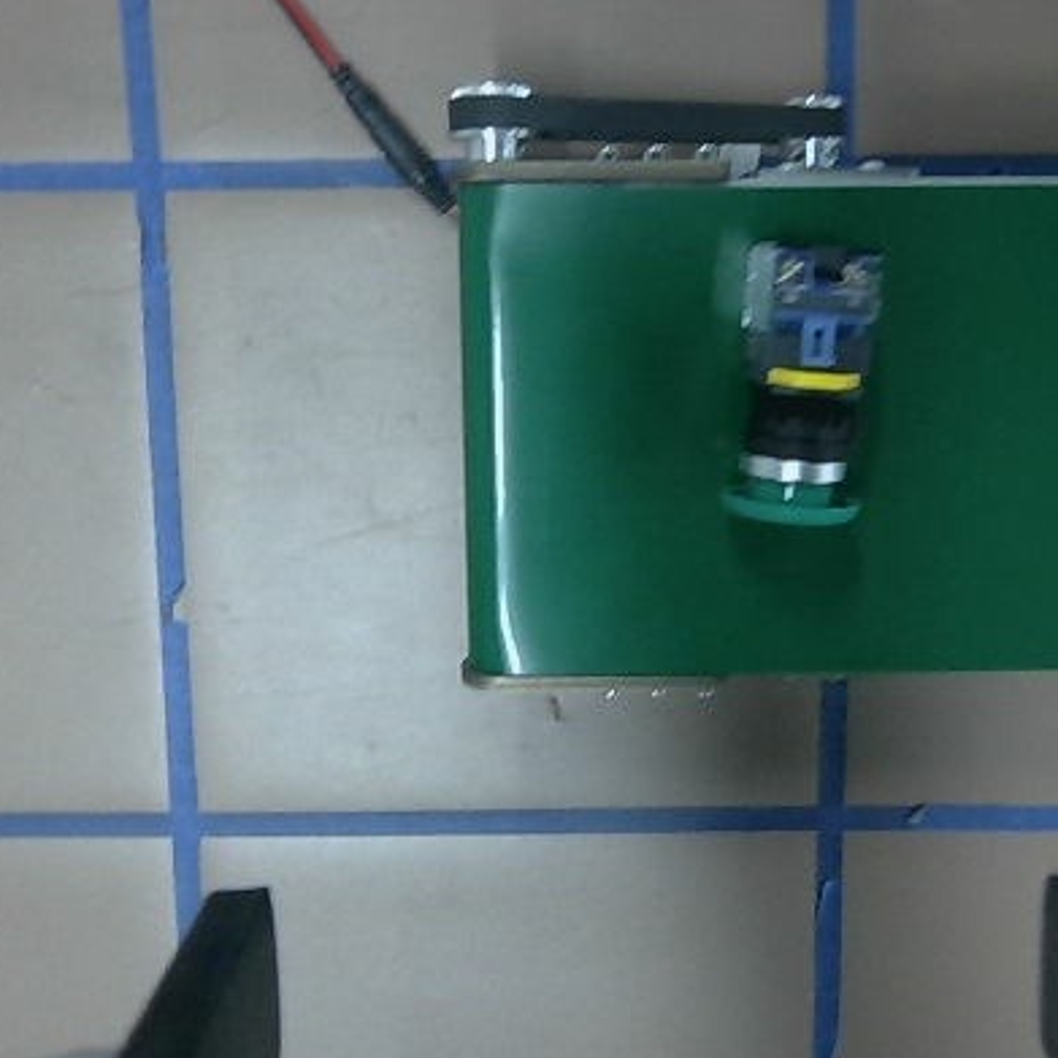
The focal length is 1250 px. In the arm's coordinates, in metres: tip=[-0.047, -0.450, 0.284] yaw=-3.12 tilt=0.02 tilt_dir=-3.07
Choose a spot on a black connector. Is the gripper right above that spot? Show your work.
Black connector: at (409, 158)
Going straight down, the gripper lands at: (586, 568)
Error right in the image ≈ -0.055 m
Error up in the image ≈ 0.129 m
Image right, in the arm's axes = (cos(yaw), sin(yaw)) = (cos(-3.12), sin(-3.12)) = (-1.000, -0.022)
Image up, in the arm's axes = (-sin(yaw), cos(yaw)) = (0.022, -1.000)
Move = error right × image right + error up × image up = -0.055 × (-1.000, -0.022) + 0.129 × (0.022, -1.000) = (0.058, -0.128) m
Goal = tip + move = (-0.047, -0.450) + (0.058, -0.128) = (0.011, -0.578) m
Distance to move = √(0.058² + (-0.128)²) = 0.141 m
Lined up (within 0.02 m)? 0.141 ≥ 0.02, so no
